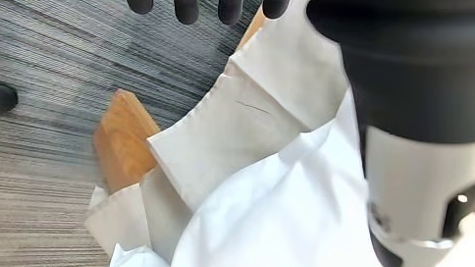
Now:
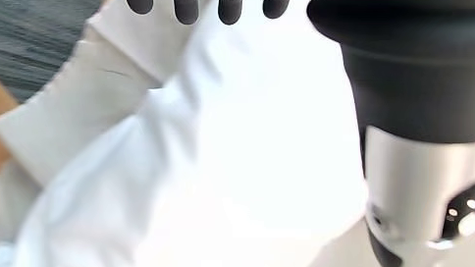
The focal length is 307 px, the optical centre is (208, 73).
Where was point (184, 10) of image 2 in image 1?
on the gripper
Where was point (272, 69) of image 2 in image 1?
out of view
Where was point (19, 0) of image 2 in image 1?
[160, 30]
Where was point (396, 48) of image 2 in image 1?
on the gripper
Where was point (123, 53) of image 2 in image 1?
[262, 90]
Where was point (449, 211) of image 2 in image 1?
on the gripper
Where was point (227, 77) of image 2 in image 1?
hidden
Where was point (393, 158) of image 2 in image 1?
on the gripper
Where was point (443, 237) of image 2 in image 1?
on the gripper
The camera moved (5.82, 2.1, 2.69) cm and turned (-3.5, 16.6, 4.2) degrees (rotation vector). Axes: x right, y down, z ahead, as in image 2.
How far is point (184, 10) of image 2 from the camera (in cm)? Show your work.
Match in image 1: it moves with the camera, so can't triangulate
Depth by eye: about 16.6 cm
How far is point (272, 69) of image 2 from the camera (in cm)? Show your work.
Match in image 1: out of view, so can't triangulate
Depth by eye: about 21.4 cm
